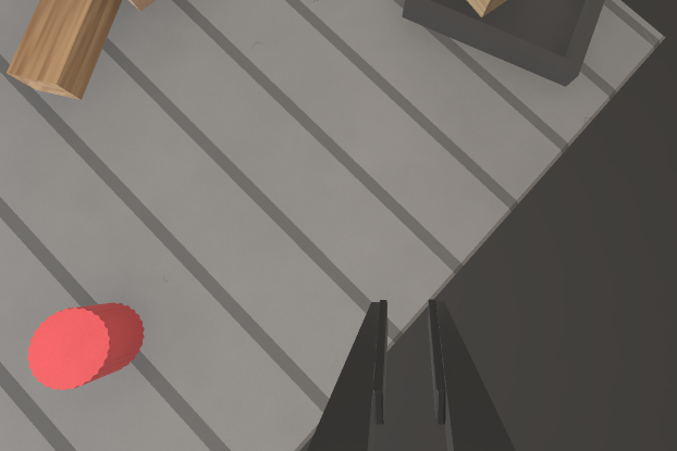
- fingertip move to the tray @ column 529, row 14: Right 6.6 cm, up 8.6 cm and forward 13.8 cm.
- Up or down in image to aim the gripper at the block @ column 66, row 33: Up.
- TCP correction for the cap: Left 11.9 cm and down 2.6 cm.
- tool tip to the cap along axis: 1.4 cm.
